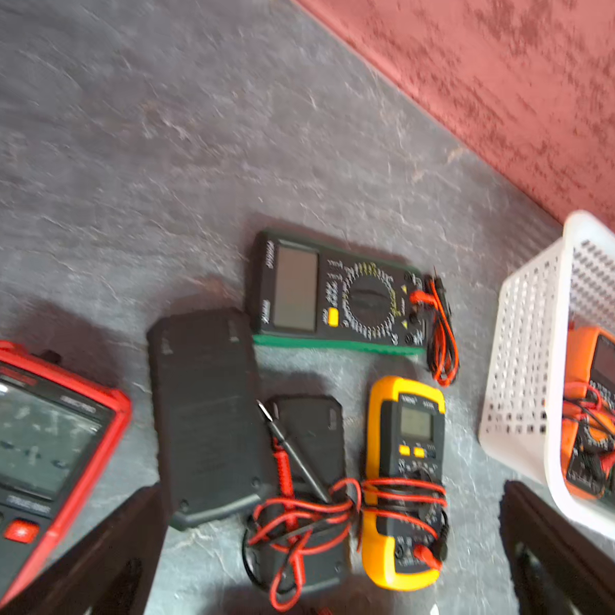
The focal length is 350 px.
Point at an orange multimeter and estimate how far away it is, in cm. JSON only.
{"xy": [598, 357], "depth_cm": 39.6}
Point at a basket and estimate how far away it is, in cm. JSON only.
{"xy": [588, 280], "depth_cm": 39.6}
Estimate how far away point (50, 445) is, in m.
0.174
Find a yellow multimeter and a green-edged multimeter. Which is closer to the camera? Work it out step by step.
Yellow multimeter: at (404, 515), depth ≈ 25.4 cm
Green-edged multimeter: at (325, 298), depth ≈ 28.4 cm
Compare the depths: 25.4 < 28.4
Answer: yellow multimeter
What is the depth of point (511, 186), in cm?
47.9
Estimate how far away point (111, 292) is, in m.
0.240
